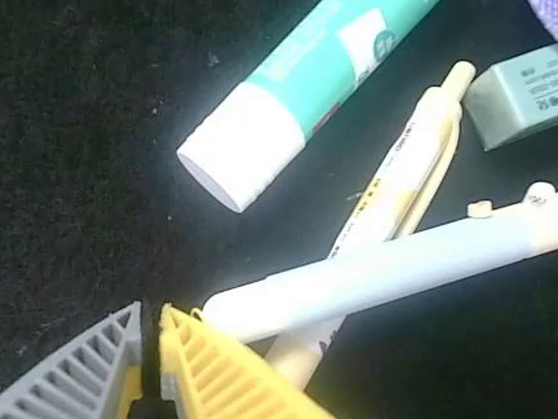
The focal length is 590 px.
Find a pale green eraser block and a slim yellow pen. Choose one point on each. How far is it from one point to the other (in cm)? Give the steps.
Pale green eraser block: pixel (543, 93), depth: about 13.1 cm
Slim yellow pen: pixel (408, 158), depth: about 13.4 cm
Difference across the image: about 3.2 cm
Depth difference = 13.4 - 13.1 = 0.3 cm
Straight-line distance = sqrt(difference across the image^2 + depth difference^2) = sqrt(3.2^2 + 0.3^2) = 3.2 cm
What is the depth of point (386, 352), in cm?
13.7
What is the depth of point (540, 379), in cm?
13.8
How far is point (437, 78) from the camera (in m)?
0.145
